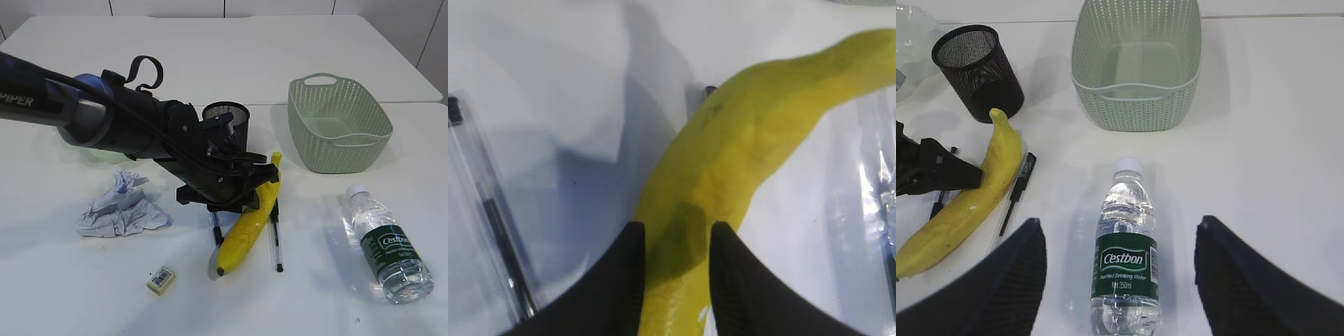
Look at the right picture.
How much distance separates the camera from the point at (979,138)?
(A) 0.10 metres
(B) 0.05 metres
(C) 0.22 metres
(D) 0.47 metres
(D) 0.47 metres
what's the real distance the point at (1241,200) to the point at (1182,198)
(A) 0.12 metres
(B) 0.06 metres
(B) 0.06 metres
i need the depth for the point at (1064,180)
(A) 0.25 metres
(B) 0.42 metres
(B) 0.42 metres
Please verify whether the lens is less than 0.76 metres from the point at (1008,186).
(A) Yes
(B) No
(A) Yes
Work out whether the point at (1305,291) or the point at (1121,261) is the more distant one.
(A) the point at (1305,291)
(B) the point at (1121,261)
(B) the point at (1121,261)
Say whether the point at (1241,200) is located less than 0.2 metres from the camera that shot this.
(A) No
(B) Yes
(A) No
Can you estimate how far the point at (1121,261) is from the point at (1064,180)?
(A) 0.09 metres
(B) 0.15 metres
(B) 0.15 metres
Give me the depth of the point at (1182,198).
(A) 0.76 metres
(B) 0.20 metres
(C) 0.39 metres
(C) 0.39 metres
